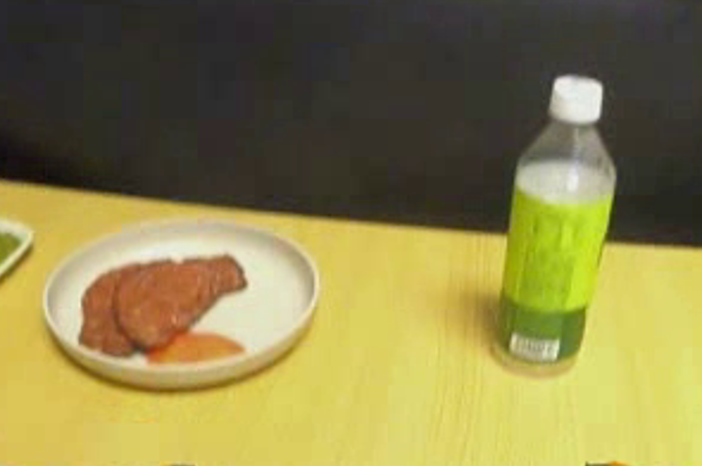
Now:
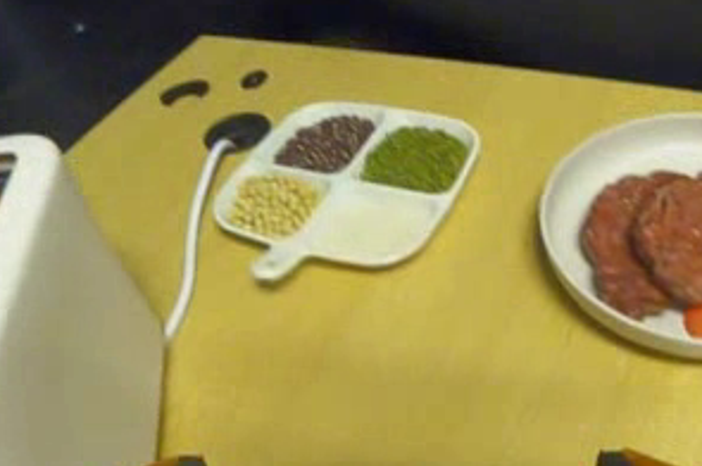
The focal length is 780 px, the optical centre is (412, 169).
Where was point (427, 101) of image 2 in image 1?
[4, 211]
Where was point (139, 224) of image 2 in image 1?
out of view
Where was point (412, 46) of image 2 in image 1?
[10, 174]
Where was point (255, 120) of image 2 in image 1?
out of view
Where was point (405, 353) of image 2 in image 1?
out of view
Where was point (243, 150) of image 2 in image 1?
out of view
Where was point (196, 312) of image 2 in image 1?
out of view
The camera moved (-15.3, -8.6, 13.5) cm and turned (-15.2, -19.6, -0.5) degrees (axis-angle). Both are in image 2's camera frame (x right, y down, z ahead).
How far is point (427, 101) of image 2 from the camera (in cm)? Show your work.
Same point in image 1: (4, 211)
Lens distortion: too large to triangulate
Depth by eye ≈ 62.2 cm
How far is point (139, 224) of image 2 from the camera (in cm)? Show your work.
Same point in image 1: out of view, so can't triangulate
Depth by eye ≈ 53.6 cm
